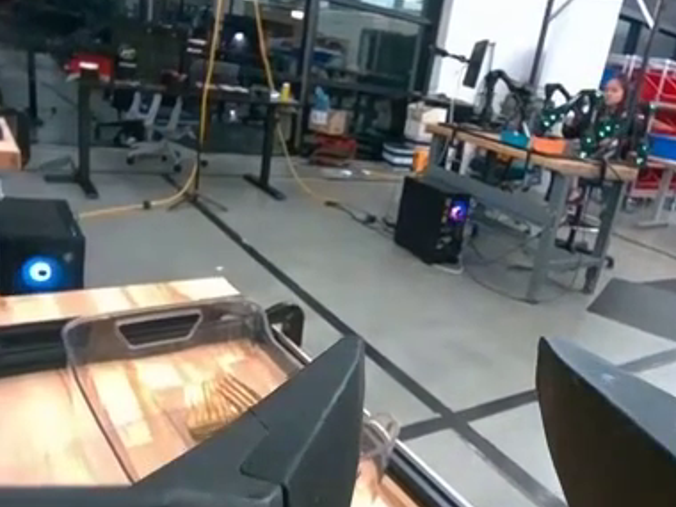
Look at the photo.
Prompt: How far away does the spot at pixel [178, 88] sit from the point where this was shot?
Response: 4.374 m

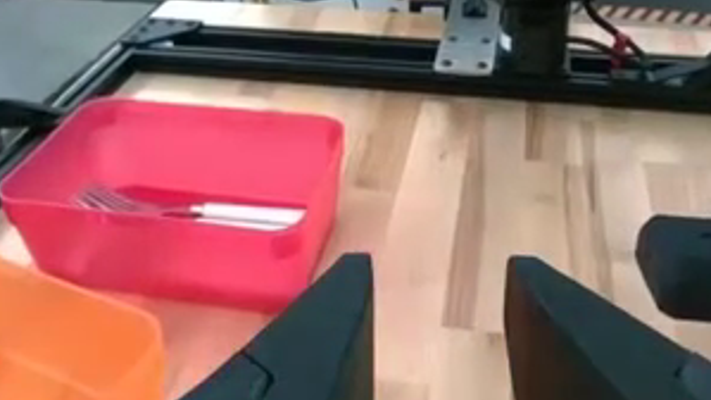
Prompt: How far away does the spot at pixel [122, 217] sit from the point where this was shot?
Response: 0.428 m

